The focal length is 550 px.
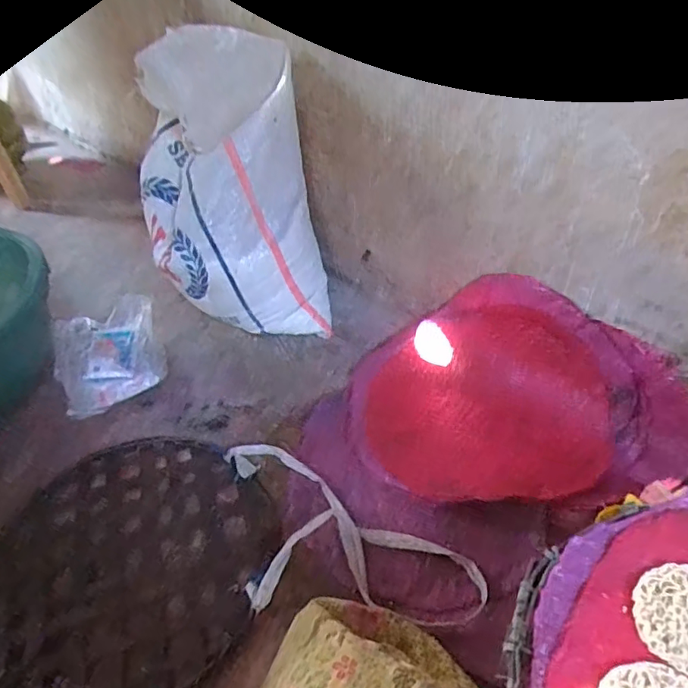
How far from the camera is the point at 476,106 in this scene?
0.691 meters

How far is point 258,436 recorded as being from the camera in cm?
83.4

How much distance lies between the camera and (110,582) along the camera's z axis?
2.195 feet

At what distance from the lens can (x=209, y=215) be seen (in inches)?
32.52

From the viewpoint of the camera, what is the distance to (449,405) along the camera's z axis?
32.00 inches

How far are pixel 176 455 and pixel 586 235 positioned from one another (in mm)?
637

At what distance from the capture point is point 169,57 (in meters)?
0.764

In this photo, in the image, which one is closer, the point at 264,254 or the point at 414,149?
the point at 414,149

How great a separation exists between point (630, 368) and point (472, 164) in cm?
34.6

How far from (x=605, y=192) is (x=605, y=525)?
388mm

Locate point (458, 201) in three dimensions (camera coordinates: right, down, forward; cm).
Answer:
(16.5, -20.7, 79.2)

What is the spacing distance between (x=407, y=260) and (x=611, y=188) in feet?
1.204

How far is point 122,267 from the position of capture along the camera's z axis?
1134 millimetres

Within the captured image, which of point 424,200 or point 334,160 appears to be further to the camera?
point 334,160

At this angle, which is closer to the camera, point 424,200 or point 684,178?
point 684,178

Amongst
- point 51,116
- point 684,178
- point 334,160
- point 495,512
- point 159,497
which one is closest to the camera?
point 684,178

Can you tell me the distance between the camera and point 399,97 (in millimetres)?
762

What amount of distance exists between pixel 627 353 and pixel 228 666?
2.038ft

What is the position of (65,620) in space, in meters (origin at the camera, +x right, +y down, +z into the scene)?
(-0.325, 0.323, 0.638)

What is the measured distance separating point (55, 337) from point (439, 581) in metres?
0.695

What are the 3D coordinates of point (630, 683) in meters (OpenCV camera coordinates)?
(0.191, 0.226, 0.365)

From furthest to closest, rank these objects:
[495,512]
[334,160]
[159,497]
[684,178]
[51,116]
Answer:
[51,116], [334,160], [159,497], [495,512], [684,178]

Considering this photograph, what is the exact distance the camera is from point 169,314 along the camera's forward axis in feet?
3.398
